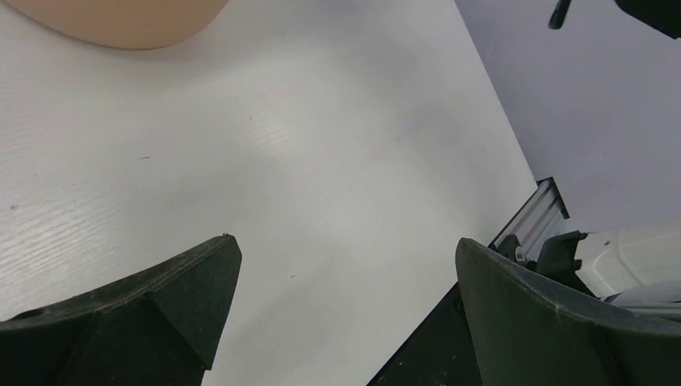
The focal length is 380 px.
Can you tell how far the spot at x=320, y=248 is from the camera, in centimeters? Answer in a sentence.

From where the picture was taken, the spot at x=320, y=248 is about 40.3cm away.

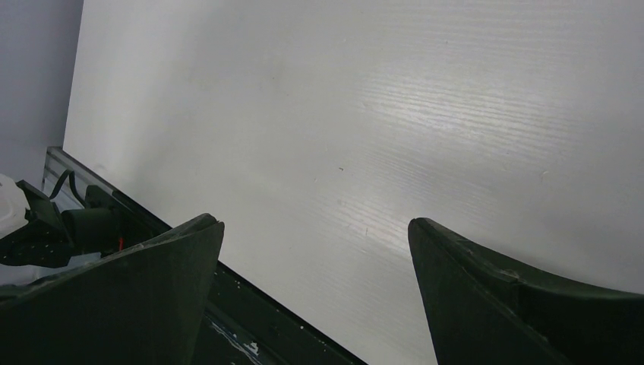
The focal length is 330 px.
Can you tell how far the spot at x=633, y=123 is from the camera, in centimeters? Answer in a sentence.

From where the picture was taken, the spot at x=633, y=123 is about 18.3cm away.

